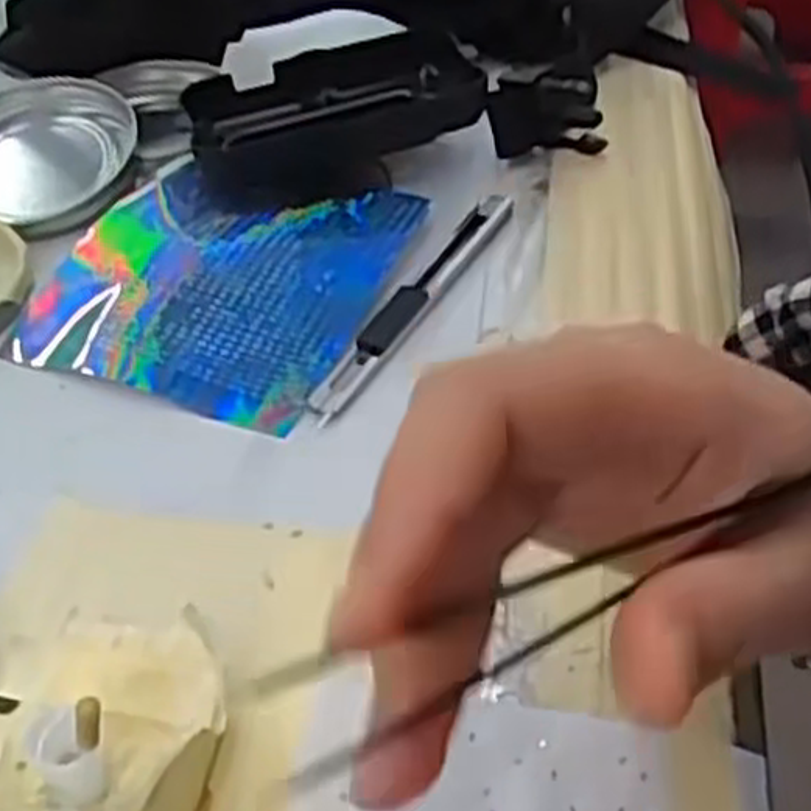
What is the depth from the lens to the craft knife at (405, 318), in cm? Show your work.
Opposite edges: (505, 194), (313, 414)
True size across the line of sight: about 9.8 cm
Size in pixels = sqrt((505 - 313)^2 + (414 - 194)^2) = 292 px
Focal length: about 1190 px
Distance = focal length * true size / size in pixels = 1190 * 9.8 / 292 = 39.9 cm
